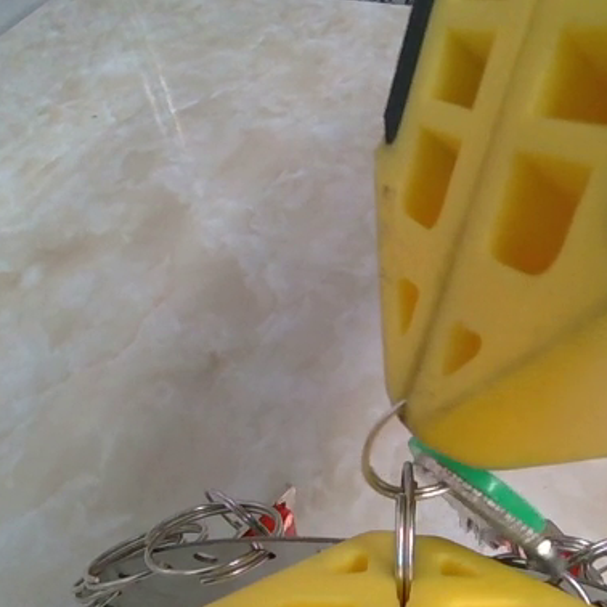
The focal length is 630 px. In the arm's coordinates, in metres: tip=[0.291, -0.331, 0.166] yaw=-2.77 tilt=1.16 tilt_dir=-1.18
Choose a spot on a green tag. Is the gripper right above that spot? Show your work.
Green tag: pixel (487, 495)
Going straight down, the gripper lands at: (404, 569)
Offset right in the picture ≈ 0.013 m
Offset up in the picture ≈ 0.008 m
Picture right, in the arm's axes = (cos(yaw), sin(yaw)) = (cos(-2.77), sin(-2.77)) = (-0.932, -0.363)
Picture up, in the arm's axes = (-sin(yaw), cos(yaw)) = (0.363, -0.932)
Move = offset right × picture right + offset up × picture up = 0.013 × (-0.932, -0.363) + 0.008 × (0.363, -0.932) = (-0.009, -0.012) m
New position = tip + move = (0.291, -0.331) + (-0.009, -0.012) = (0.282, -0.343) m
Length of the move = √((-0.009)² + (-0.012)²) = 0.015 m
Lined up (within 0.02 m)? 0.015 < 0.02, so yes
